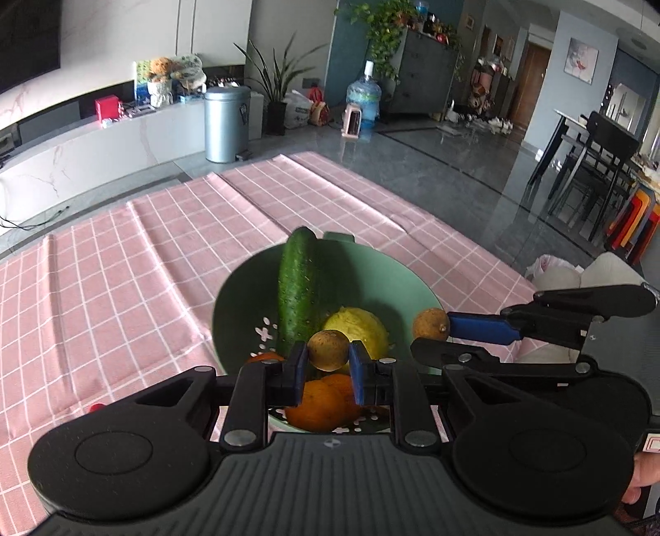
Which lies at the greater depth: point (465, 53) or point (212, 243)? Point (465, 53).
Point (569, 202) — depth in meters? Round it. Approximately 2.2 m.
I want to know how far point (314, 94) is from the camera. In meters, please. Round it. Approximately 2.1 m.
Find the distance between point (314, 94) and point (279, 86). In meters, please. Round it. Approximately 0.5 m.
